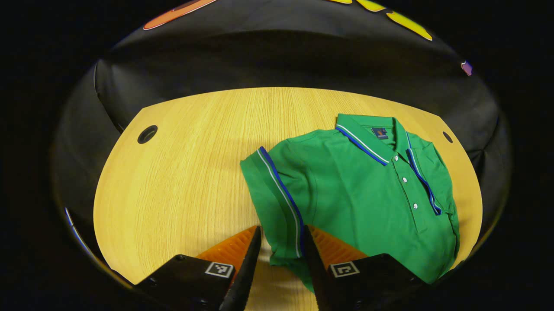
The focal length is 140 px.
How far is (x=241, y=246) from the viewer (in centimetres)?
8.6

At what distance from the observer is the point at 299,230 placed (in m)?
0.124
